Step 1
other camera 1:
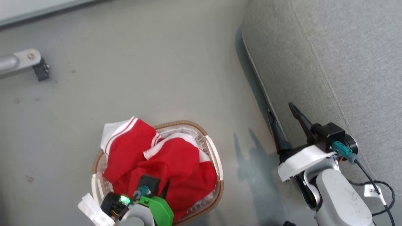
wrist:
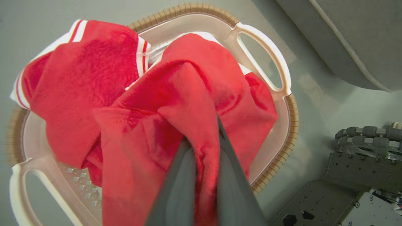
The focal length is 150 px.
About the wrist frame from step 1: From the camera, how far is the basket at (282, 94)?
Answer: 20.7 cm
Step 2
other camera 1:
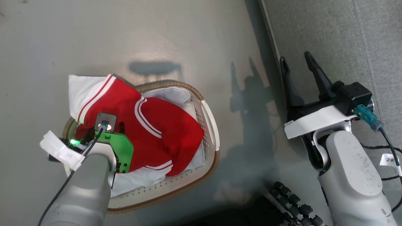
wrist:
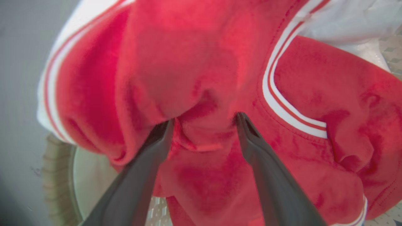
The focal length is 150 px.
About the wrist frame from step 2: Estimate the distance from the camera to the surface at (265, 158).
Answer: 7.3 cm
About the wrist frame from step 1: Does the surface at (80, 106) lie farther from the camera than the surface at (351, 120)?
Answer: no
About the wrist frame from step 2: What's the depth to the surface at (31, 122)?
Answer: 23.7 cm
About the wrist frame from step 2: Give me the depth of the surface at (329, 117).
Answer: 13.3 cm
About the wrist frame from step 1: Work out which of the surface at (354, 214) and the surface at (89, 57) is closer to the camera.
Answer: the surface at (89, 57)
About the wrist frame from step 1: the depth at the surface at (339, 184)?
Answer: 28.9 cm
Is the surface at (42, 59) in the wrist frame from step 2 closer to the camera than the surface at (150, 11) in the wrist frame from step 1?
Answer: yes
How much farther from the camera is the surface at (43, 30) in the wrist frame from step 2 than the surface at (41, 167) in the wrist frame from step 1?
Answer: 6.9 cm
